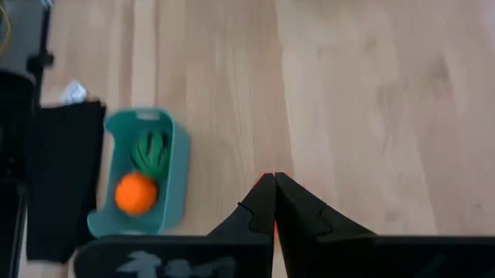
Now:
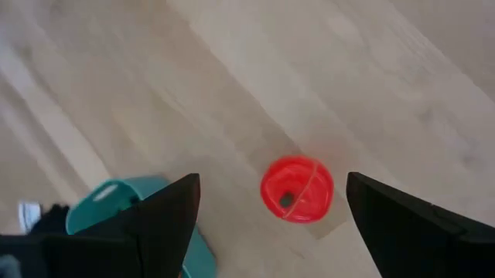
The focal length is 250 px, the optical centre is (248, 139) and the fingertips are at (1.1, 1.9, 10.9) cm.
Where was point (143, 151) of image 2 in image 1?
[188, 105]
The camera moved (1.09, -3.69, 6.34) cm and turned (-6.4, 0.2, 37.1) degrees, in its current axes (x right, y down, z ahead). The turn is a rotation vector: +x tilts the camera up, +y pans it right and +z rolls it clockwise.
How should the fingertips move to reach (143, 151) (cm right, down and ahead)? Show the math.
In image 1: (188, 105)
Lens distortion: small
Without the rotation = (188, 105) rotated by (6.4, -0.2, -37.1) degrees = (169, 122)
Shift in y = 122 − 151 = -29 px
Pixels from centre = 122 − 139 = -17 px
Depth = (focal length × move down − pixels from centre × move ahead) / shift = (250 × (-3.69) − (-17) × 6.34) / (-29) = (-922.5 − (-107.78)) / (-29) = -814.72 / (-29) = 28.1 cm
Right of the camera = (x − centre x) × depth / focal length = (143 − 248) × 28.1 / 250 = -11.8 cm
Down from the camera = (y − centre y) × depth / focal length = (151 − 139) × 28.1 / 250 = 1.3 cm
Offset = (right, down, depth) − fingertips = (-11.8, 1.3, 28.1) − (1.1, 1.9, 10.9) = (-12.9, -0.6, 17.2) cm
Would closing now pinch that exact spot? no
